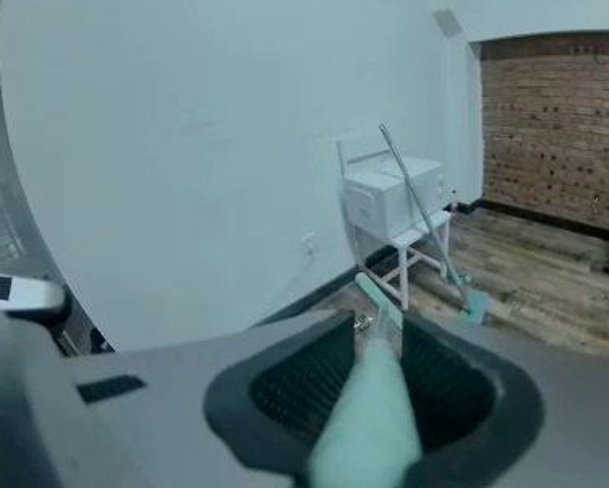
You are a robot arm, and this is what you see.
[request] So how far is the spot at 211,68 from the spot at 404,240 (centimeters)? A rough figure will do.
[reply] Approx. 106cm.
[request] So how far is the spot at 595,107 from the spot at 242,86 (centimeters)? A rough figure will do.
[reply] Approx. 206cm.
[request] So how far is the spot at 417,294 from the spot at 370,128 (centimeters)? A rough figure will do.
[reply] Approx. 98cm.
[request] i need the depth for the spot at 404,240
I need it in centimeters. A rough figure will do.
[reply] Approx. 103cm.
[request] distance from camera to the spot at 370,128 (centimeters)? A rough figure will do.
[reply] Approx. 121cm.
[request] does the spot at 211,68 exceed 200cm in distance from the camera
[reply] No.
